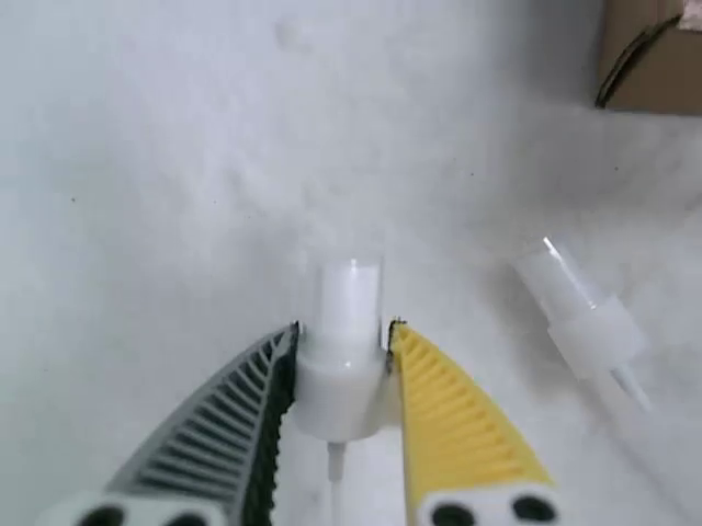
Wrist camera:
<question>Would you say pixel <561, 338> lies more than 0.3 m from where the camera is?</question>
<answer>no</answer>
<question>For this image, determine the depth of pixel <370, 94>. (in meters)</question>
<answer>The depth is 0.185 m.</answer>
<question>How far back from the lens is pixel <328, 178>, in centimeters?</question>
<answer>The depth is 18.4 cm.</answer>
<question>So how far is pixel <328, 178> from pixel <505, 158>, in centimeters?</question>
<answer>Looks like 6.3 cm.</answer>
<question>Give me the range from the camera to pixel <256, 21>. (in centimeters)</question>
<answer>Roughly 20.0 cm from the viewpoint.</answer>
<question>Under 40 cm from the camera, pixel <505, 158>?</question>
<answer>yes</answer>
